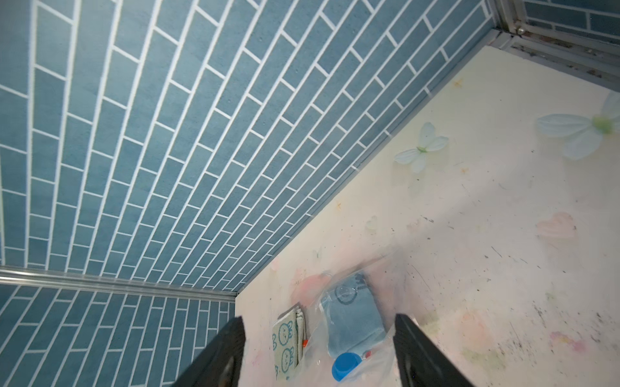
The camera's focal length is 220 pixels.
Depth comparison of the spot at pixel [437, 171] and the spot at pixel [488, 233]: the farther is the spot at pixel [437, 171].
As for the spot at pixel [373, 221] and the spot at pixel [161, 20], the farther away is the spot at pixel [373, 221].
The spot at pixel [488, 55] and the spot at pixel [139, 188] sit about 33.1 inches from each other.
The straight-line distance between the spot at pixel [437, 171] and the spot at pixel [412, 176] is 2.0 inches.
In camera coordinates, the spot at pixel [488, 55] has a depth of 17.7 inches.
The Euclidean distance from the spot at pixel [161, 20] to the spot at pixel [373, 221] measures 20.9 inches.
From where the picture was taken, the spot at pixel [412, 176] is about 19.2 inches away.
